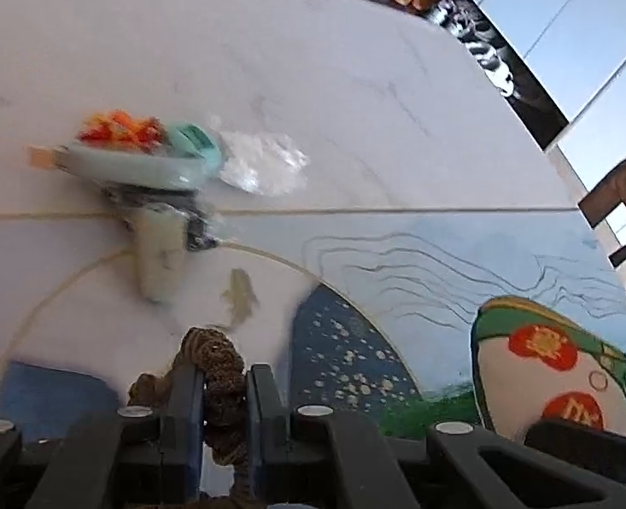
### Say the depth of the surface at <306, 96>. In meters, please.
0.504

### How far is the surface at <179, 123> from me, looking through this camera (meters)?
0.391

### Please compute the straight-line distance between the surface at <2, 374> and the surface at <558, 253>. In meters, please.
0.467

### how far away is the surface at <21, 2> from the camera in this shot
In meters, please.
0.414

